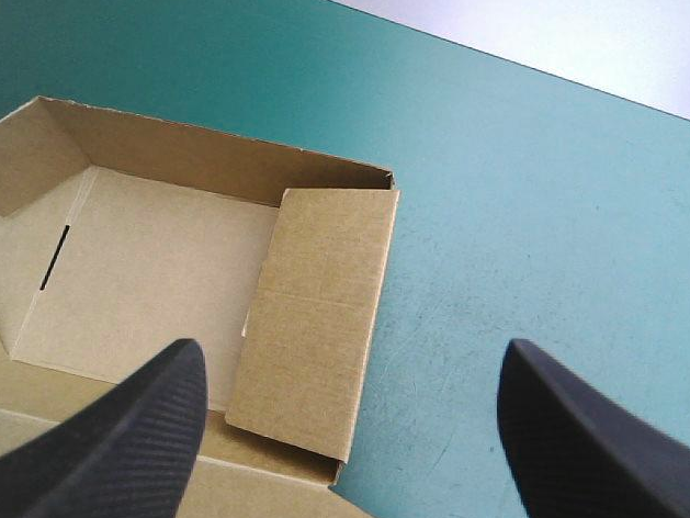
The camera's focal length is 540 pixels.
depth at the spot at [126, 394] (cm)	9.4
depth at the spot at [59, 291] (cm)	45.6
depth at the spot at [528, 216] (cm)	51.3
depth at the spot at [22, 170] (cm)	40.8
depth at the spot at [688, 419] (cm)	45.1
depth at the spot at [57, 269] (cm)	46.2
